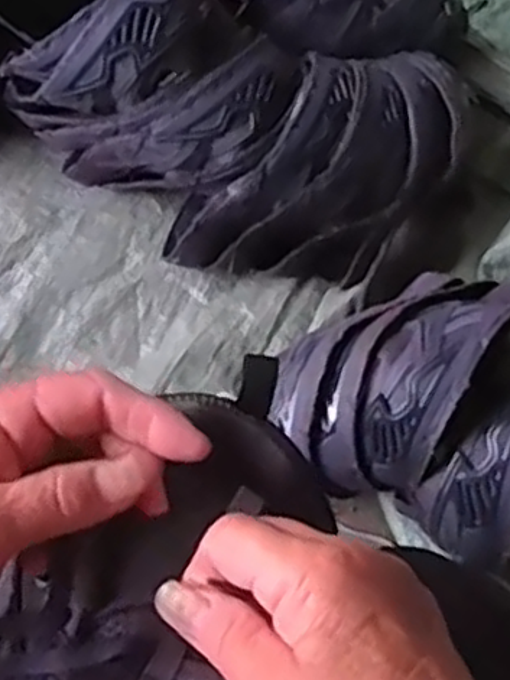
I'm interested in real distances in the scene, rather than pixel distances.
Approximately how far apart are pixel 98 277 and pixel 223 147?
0.645 feet

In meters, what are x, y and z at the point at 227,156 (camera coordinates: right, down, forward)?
(-0.023, -0.156, 0.741)

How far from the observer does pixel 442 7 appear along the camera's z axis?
840mm

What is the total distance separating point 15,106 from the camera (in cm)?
80.4

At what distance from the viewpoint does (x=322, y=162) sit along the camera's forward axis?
0.739m

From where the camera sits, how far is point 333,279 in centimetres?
85.5

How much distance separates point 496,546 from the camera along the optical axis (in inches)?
26.76

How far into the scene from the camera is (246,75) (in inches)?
28.22

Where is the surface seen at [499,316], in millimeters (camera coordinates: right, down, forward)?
(185, -19, 672)

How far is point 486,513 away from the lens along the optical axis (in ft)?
2.234

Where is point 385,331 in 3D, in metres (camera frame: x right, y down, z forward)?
(0.103, -0.009, 0.702)

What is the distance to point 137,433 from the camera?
1.070ft

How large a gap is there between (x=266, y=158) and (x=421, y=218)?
0.503 ft

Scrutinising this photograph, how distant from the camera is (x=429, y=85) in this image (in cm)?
79.2
